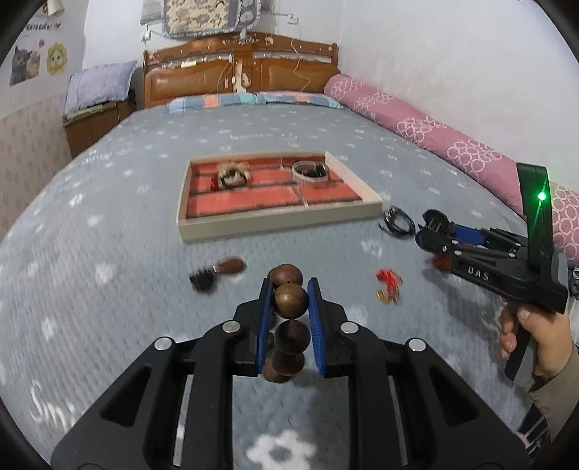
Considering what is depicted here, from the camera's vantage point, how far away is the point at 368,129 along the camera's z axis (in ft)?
3.254

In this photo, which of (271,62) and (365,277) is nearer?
(365,277)

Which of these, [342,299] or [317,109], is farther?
[317,109]

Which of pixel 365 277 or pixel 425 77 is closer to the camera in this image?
pixel 365 277

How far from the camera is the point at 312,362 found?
18.1 centimetres

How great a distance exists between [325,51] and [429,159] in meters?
1.684

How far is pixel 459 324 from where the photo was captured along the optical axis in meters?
0.204

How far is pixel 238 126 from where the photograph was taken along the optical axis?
32.06 inches

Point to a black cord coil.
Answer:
(398, 222)

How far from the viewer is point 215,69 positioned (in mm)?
1406

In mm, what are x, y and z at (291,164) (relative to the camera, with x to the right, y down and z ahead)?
(4, -157, 514)

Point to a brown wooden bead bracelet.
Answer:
(288, 327)

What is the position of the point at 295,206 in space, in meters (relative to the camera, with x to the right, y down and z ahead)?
(0.009, -0.040, 0.375)

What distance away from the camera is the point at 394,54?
1.046m

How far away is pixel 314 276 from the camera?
266 millimetres

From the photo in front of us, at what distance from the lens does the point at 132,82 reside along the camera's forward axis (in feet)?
4.046

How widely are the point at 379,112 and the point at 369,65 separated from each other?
61.6cm

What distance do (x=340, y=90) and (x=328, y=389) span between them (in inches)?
73.03

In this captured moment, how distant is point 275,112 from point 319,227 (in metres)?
1.001

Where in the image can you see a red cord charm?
(389, 284)
